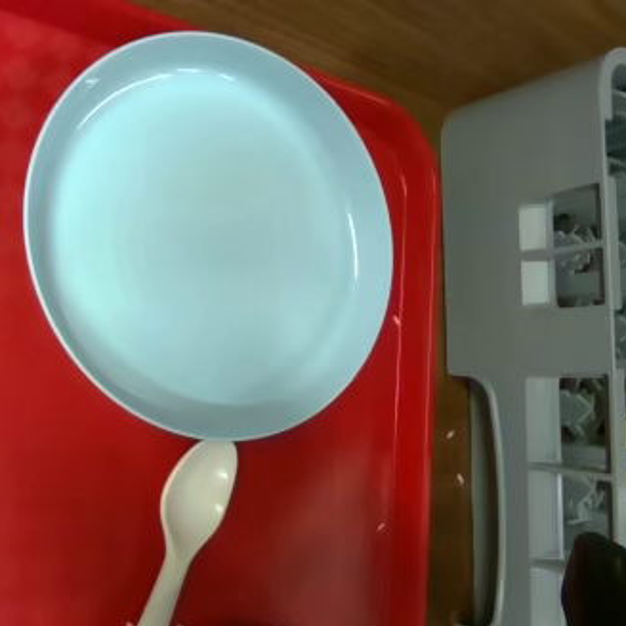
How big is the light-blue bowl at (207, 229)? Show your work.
Physical span ≈ 18.3 cm
Opposite edges: (142, 40), (273, 433)
Span in pixels = √((273 - 142)² + (433 - 40)²) = 414 px
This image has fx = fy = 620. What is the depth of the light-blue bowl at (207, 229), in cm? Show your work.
Depth = focal length · physical span / span in pixels = 620 · 18.3 / 414 = 27.4 cm
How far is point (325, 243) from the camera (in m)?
0.329
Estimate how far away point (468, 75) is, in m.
0.399
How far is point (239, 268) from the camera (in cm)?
30.3
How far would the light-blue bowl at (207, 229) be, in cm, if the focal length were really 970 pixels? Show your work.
Depth = focal length · physical span / span in pixels = 970 · 18.3 / 414 = 42.9 cm
